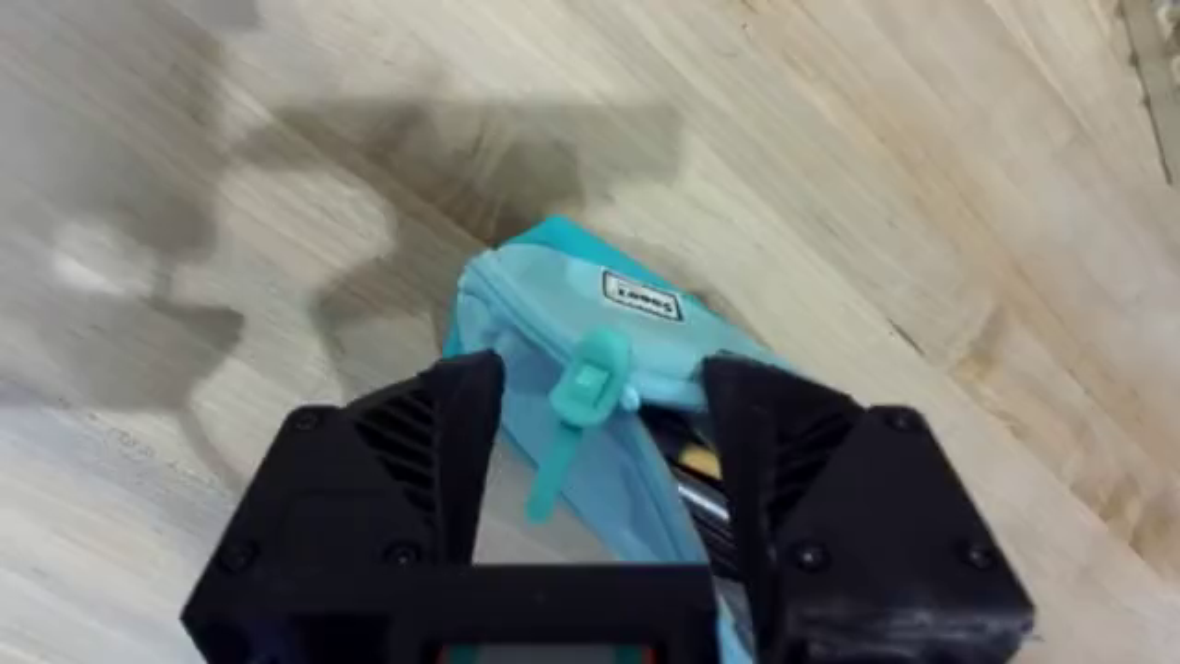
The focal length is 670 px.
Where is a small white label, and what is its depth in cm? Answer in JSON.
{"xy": [624, 292], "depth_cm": 24.5}
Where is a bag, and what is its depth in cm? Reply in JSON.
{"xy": [600, 334], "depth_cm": 20.8}
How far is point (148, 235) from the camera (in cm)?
23.8
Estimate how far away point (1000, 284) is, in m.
0.34
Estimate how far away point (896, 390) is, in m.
0.34
